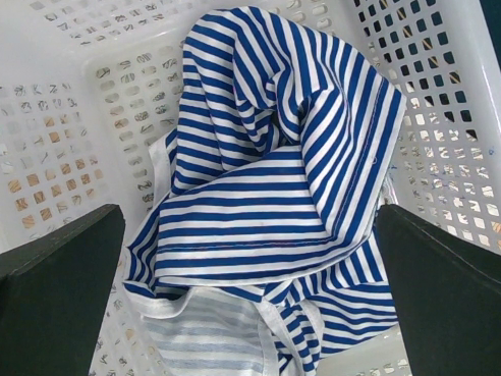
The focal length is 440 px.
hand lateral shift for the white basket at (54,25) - left 12.3 centimeters
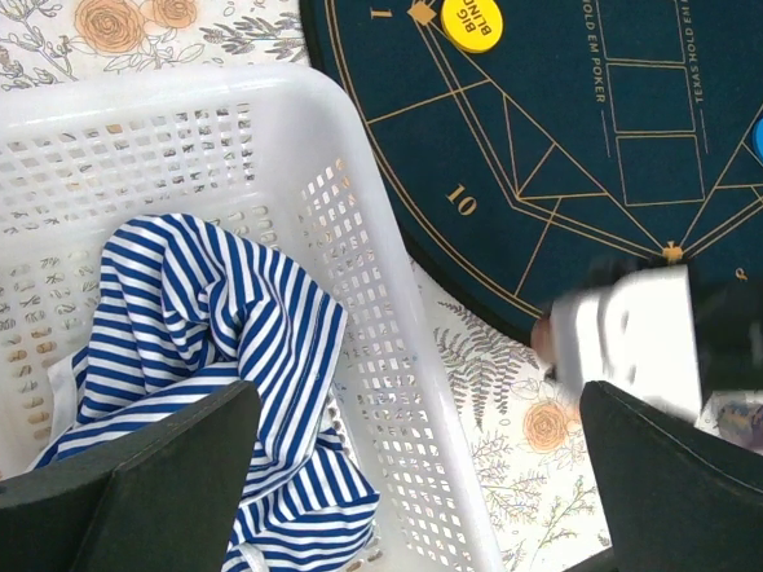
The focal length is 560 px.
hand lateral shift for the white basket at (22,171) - left 19.7 centimeters
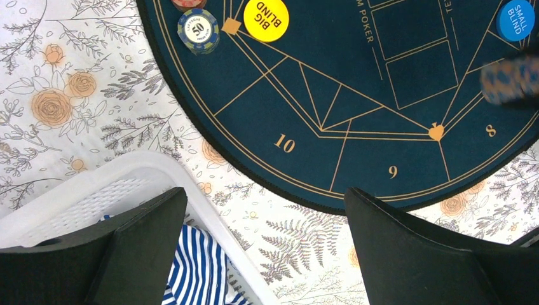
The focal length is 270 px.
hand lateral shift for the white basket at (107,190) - left 13.9 centimeters
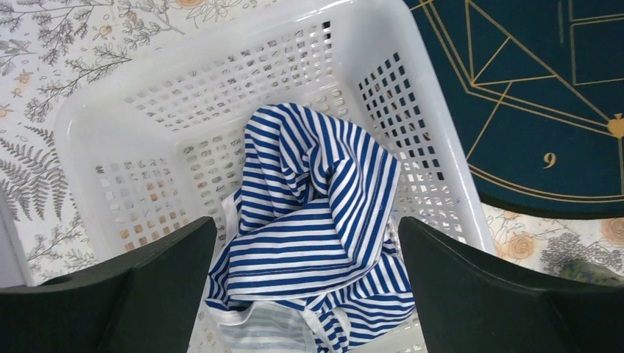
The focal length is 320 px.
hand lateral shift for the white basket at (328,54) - right 1.5 centimeters
